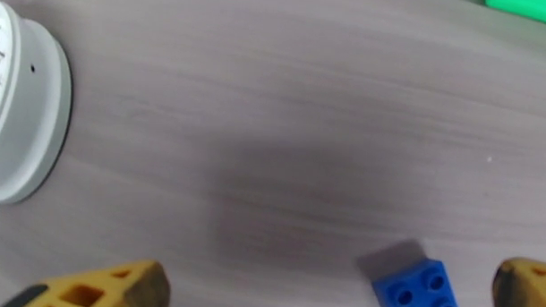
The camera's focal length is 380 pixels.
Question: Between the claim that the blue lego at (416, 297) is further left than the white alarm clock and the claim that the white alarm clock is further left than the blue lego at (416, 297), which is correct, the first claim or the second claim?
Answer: the second claim

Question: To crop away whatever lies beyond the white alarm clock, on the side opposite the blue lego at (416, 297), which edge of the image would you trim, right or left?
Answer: left

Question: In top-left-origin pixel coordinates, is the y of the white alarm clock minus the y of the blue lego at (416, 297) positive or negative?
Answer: negative

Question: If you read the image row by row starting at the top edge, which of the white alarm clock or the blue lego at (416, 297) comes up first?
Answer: the white alarm clock

